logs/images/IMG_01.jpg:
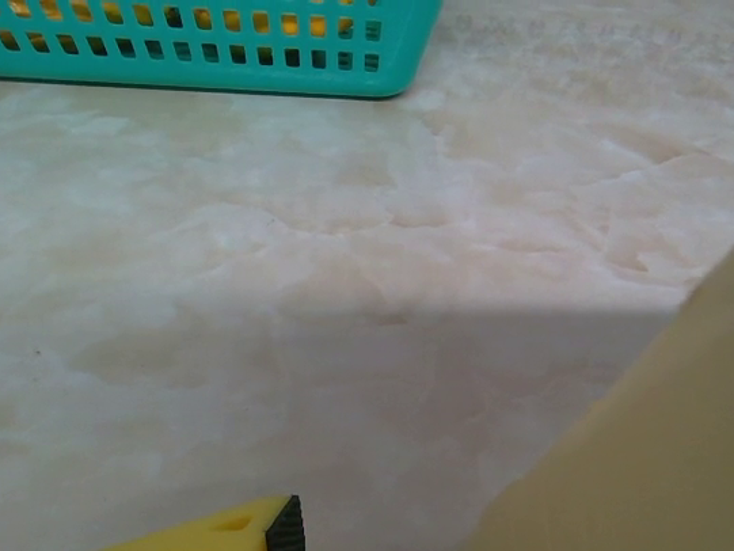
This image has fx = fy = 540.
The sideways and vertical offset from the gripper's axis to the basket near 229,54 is 7 cm left and 8 cm up.
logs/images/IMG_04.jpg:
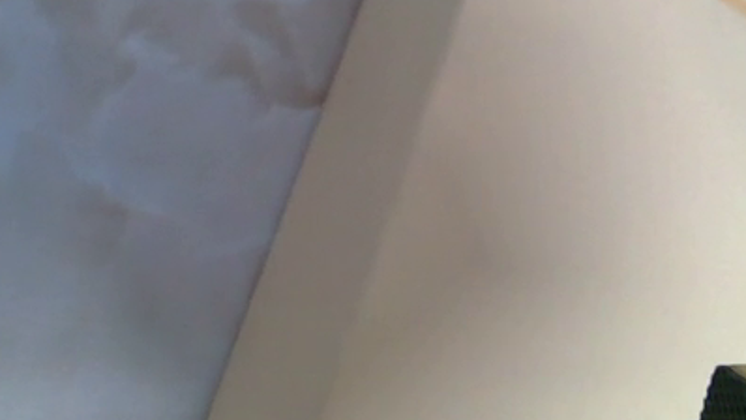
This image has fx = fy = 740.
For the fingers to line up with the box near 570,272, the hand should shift 4 cm right.
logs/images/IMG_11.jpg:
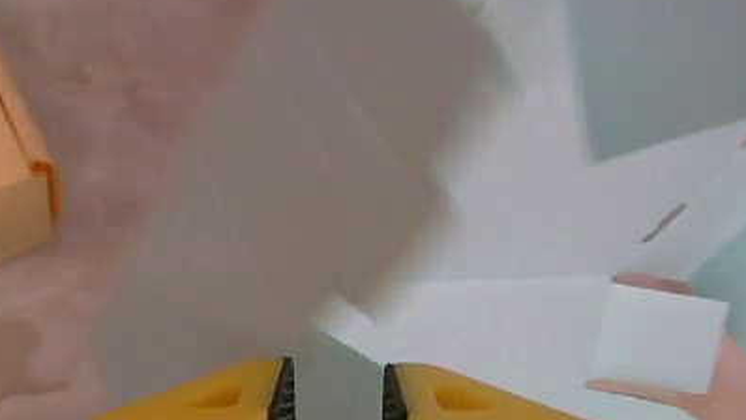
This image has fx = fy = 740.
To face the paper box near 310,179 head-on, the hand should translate 0 cm left and 2 cm up.
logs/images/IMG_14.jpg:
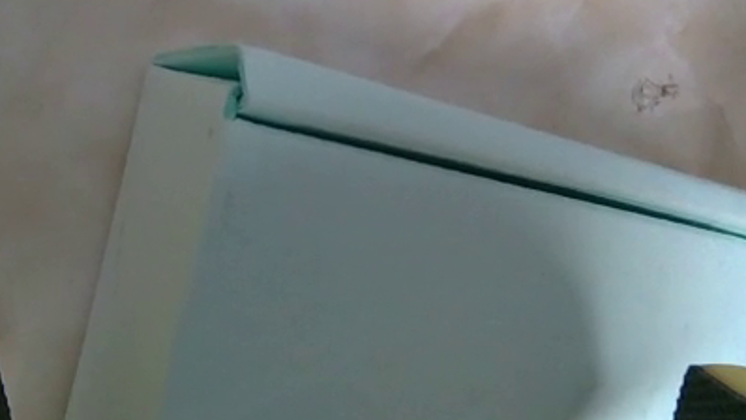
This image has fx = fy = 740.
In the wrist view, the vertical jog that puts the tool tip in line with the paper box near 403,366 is 1 cm up.
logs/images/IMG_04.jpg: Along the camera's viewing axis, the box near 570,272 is 12 cm out.
